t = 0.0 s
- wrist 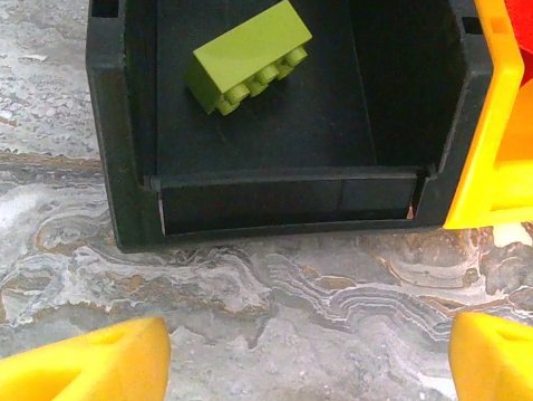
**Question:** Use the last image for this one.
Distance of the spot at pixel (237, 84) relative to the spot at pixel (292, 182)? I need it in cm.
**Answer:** 4.9

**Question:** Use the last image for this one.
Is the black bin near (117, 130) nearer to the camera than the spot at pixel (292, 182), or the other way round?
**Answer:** black bin near (117, 130)

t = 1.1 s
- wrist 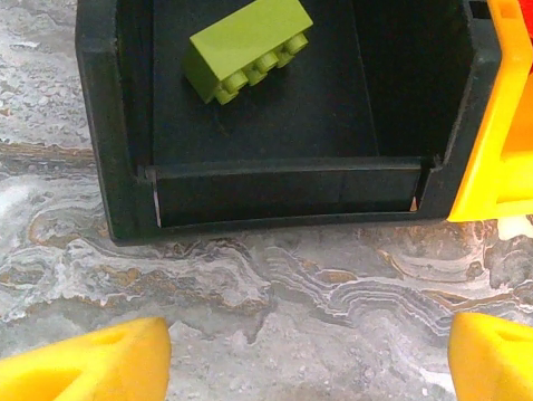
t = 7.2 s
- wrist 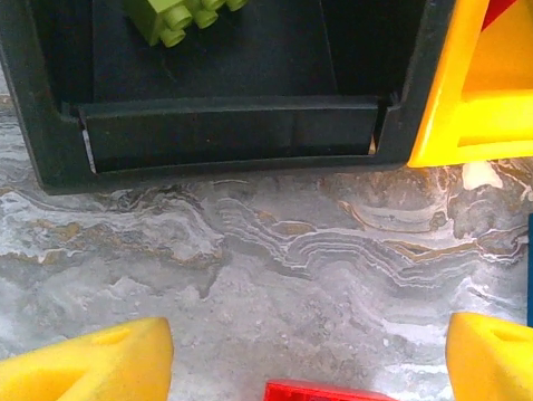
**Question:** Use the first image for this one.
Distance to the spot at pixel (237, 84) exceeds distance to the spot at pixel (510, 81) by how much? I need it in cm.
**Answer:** 3.6

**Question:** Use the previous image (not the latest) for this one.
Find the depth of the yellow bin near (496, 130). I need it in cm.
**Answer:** 14.0

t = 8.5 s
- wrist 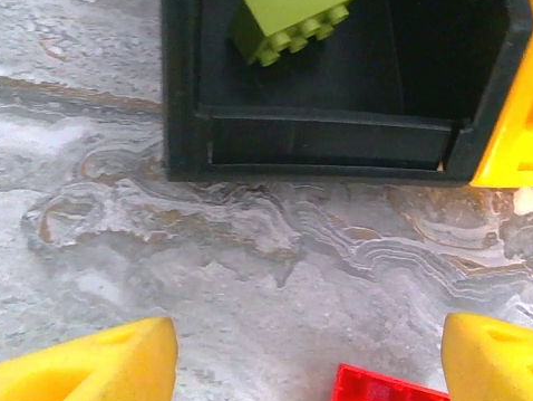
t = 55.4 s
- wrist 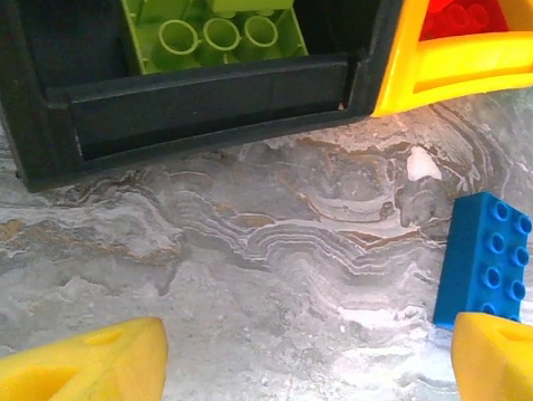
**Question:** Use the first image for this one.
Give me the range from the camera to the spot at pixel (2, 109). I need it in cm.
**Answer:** 18.5

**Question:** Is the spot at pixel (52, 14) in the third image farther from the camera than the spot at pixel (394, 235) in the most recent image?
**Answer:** no

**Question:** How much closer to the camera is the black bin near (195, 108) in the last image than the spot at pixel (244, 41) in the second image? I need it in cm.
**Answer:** 3.7

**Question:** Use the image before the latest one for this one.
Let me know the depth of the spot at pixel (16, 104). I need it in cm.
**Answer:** 18.0

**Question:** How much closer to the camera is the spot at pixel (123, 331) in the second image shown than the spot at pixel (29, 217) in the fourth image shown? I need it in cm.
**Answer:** 8.4

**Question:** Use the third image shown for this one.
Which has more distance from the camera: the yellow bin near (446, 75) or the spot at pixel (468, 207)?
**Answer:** spot at pixel (468, 207)

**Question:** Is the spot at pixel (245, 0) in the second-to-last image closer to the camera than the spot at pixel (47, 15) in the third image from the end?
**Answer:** no

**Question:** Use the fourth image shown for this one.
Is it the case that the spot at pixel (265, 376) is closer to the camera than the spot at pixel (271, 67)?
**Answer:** yes

